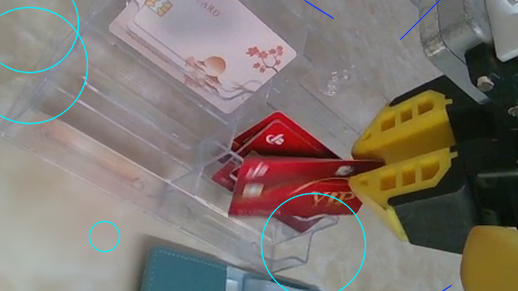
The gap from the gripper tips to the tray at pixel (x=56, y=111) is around 7.1in.
